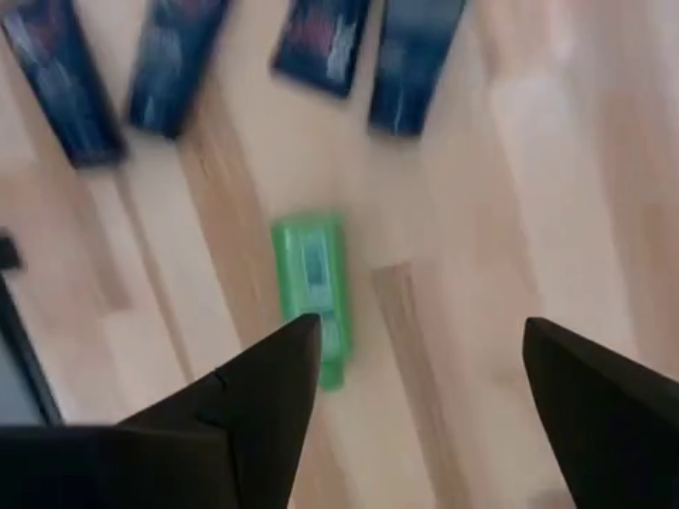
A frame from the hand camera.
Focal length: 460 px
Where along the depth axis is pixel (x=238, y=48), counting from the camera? 257 millimetres
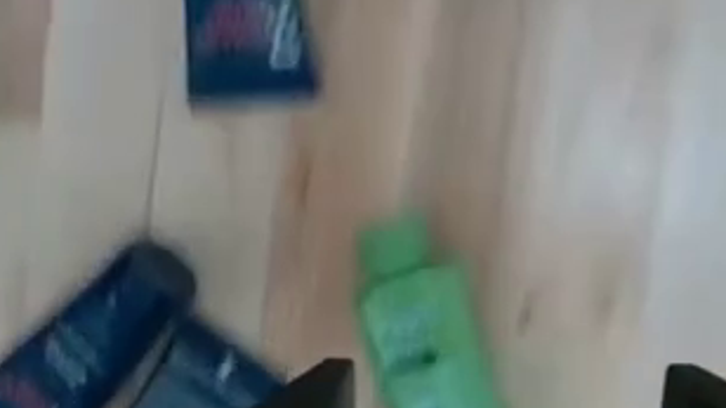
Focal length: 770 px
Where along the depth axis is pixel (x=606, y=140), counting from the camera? 260 millimetres
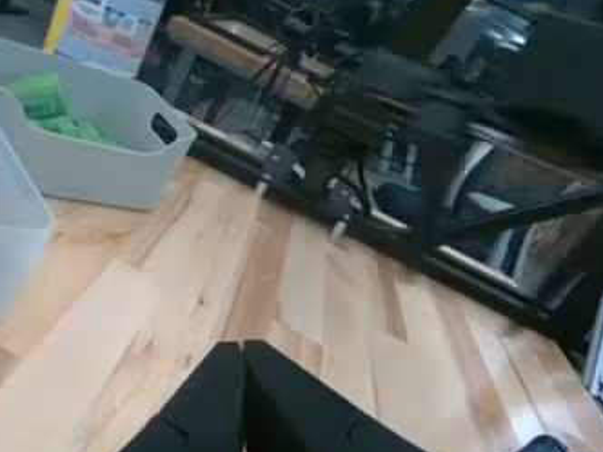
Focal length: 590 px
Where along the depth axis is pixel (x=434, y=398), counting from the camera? 492 millimetres
